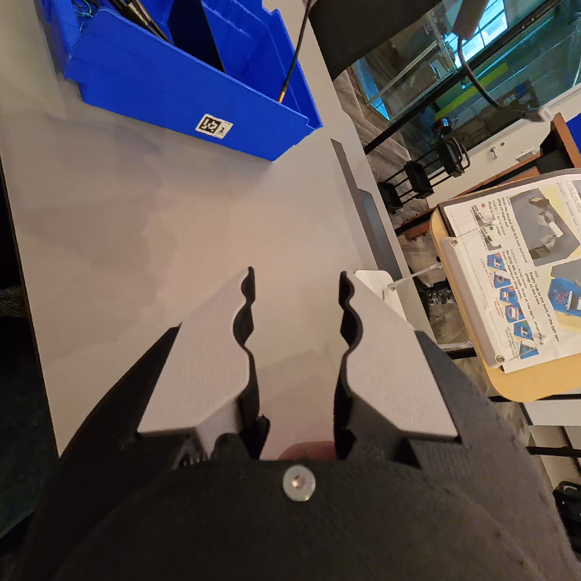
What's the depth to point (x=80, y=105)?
282 millimetres

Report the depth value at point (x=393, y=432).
61 millimetres

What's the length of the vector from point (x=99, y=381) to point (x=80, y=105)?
273 millimetres

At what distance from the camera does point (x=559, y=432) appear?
3965 millimetres

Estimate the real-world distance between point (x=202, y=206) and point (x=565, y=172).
601 millimetres

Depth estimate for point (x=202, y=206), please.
342 millimetres

